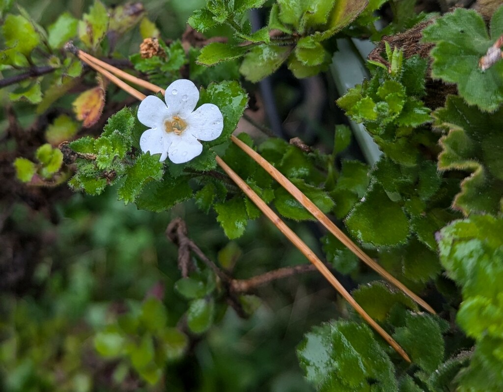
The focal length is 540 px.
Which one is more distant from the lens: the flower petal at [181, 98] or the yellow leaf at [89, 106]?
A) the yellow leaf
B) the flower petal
A) the yellow leaf
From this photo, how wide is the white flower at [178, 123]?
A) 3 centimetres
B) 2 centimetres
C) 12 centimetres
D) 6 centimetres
B) 2 centimetres
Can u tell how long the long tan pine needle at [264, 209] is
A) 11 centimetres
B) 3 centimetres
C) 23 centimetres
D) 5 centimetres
A) 11 centimetres
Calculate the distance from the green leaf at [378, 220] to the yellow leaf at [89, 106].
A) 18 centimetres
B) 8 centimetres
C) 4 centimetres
B) 8 centimetres
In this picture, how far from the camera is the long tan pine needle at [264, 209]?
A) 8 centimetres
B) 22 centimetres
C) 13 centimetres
C) 13 centimetres
